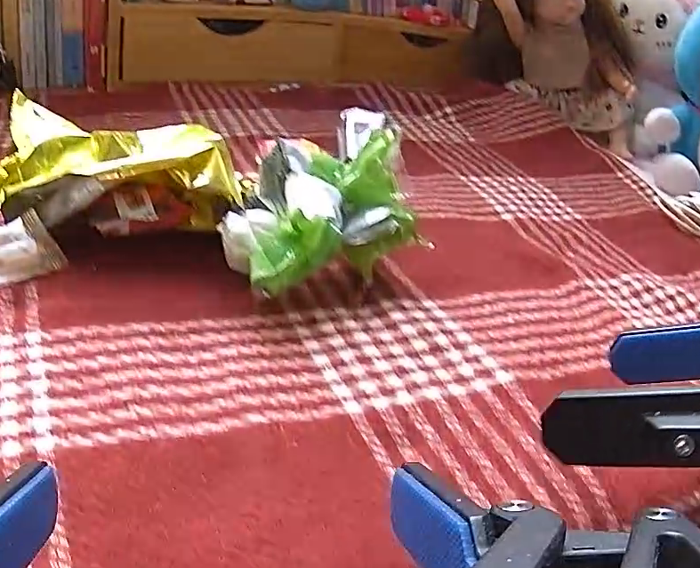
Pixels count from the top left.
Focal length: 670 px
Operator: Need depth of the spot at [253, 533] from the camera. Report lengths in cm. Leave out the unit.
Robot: 20.9
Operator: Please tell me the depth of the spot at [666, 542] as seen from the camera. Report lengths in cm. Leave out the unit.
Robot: 8.7
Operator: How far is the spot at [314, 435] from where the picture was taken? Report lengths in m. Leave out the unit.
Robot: 0.256
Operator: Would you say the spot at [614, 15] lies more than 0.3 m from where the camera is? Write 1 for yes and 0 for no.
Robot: 1
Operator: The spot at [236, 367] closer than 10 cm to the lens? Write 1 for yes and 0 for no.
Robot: 0
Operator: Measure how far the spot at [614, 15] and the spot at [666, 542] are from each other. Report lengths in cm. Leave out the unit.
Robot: 76.5
